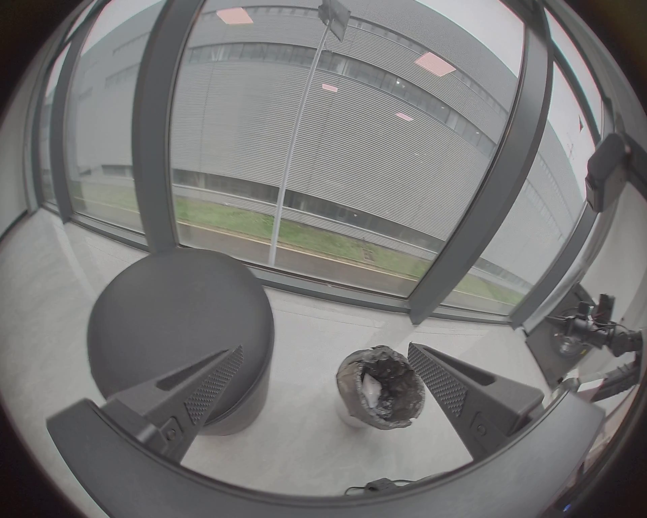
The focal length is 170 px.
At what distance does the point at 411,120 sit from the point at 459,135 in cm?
22.9

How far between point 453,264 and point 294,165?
85.0 cm

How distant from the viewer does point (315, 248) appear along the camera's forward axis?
838 millimetres

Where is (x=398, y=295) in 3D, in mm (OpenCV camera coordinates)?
(461, 218, 1021)

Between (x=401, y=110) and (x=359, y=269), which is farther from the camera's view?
(x=359, y=269)

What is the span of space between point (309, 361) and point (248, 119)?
0.95 metres

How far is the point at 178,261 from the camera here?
10.24 inches

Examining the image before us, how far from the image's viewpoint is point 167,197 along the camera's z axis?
63.9cm

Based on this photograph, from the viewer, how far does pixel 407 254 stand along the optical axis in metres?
0.85

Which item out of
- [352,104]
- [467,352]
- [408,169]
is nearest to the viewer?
[352,104]

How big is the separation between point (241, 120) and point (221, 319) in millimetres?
688

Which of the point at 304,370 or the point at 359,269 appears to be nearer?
the point at 304,370

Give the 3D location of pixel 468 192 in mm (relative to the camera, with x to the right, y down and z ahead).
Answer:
(682, -317, 643)

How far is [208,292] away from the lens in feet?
0.79

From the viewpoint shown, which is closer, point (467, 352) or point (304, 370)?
point (304, 370)

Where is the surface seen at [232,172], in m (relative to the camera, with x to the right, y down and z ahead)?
(-0.375, -0.360, 0.625)

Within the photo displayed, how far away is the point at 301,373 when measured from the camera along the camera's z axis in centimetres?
58.1

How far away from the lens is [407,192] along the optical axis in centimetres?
66.8

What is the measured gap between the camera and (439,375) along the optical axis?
63 mm

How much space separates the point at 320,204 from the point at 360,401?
0.69m

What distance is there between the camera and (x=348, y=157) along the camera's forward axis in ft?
1.98

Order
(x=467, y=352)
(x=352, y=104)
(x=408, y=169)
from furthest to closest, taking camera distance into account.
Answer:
1. (x=467, y=352)
2. (x=408, y=169)
3. (x=352, y=104)

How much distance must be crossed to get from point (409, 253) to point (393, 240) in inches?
5.09
